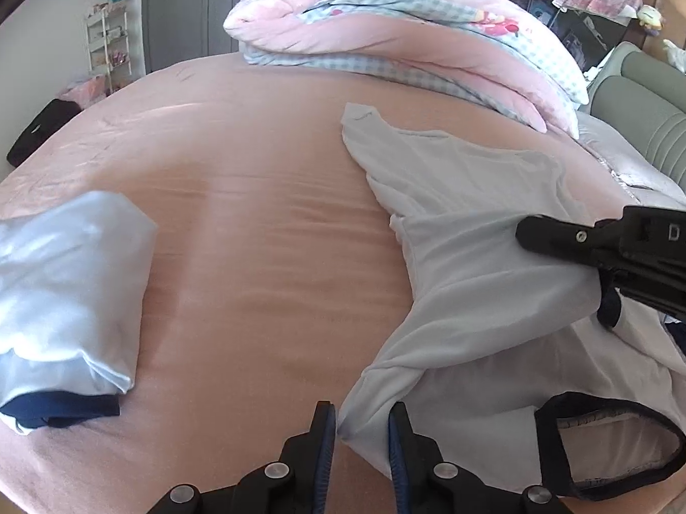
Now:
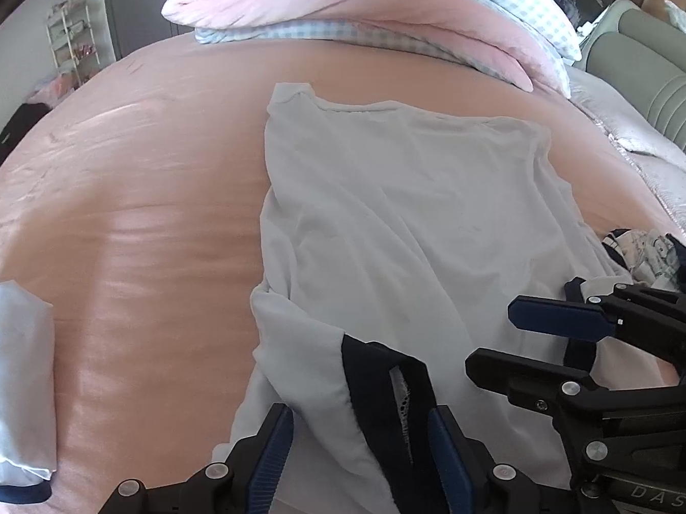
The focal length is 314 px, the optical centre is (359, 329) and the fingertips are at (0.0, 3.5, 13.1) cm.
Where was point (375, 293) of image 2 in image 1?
[467, 260]
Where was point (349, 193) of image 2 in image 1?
[434, 190]
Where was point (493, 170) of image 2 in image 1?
[528, 189]
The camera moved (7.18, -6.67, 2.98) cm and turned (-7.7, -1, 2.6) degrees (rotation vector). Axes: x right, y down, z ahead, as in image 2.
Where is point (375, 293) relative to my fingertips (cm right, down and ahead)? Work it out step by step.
Match in image 1: (467, 260)
Lens distortion: too large to triangulate
Depth: about 16.2 cm
Right of the camera = (x - centre x) * depth / focal length = (375 - 359) * 16.2 / 314 = 0.8 cm
Down from the camera = (y - centre y) * depth / focal length = (293 - 329) * 16.2 / 314 = -1.9 cm
From the fingertips = (right, down, depth) - fingertips = (0.8, -1.9, 16.2) - (0.0, 3.5, 13.1) = (0.8, -5.4, 3.1) cm
Is that point where the fingertips would close? no
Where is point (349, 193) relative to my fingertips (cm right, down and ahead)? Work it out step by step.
Match in image 1: (434, 190)
Lens distortion: too large to triangulate
Depth: about 20.8 cm
Right of the camera: about -0.7 cm
Down from the camera: about -9.6 cm
From the fingertips = (right, down, depth) - fingertips = (-0.7, -9.6, 20.8) - (0.0, 3.5, 13.1) = (-0.7, -13.1, 7.7) cm
Is that point where the fingertips would close? no
